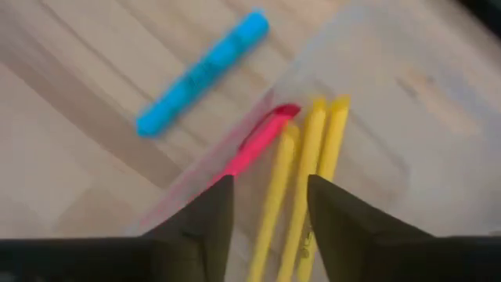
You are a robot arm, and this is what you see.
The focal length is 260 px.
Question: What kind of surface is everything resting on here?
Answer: It looks like a wooden surface with visible planks or grain.

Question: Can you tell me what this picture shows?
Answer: A blurry close view shows dark gripper fingers over a clear or whitish container holding yellow and pinkish-red stick-like items, with a blue one lying outside it on a wooden surface.

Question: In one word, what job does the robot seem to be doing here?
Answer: Sorting

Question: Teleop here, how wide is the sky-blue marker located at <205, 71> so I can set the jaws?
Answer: approx. 21 mm

